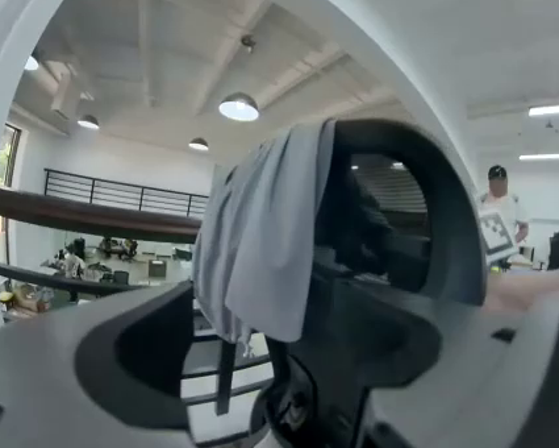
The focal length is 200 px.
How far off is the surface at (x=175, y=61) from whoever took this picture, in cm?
267.9 cm

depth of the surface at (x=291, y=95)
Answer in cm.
406.5 cm

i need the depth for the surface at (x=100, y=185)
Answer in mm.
4250 mm

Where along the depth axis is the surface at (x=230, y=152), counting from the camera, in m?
6.141 m

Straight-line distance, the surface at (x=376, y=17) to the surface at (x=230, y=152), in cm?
584.8 cm

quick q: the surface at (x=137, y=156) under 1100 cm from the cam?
yes

